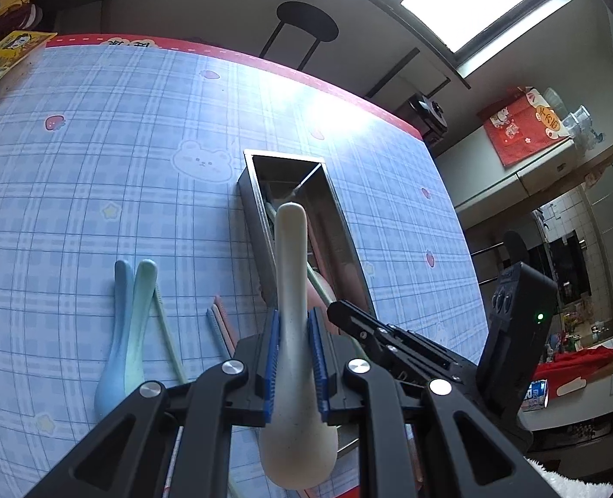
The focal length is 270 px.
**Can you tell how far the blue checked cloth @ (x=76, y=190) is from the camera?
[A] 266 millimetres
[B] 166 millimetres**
[B] 166 millimetres

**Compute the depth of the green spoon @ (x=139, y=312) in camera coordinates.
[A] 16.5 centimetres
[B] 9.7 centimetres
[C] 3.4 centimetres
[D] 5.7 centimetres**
[A] 16.5 centimetres

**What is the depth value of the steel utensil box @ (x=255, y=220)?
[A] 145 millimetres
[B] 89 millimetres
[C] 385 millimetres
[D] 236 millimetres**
[D] 236 millimetres

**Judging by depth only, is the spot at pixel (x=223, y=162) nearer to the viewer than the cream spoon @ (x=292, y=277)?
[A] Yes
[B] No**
[B] No

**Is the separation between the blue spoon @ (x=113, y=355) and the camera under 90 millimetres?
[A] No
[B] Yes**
[A] No

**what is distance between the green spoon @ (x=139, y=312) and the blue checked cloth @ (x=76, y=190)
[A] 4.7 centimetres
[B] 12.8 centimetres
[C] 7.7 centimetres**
[B] 12.8 centimetres

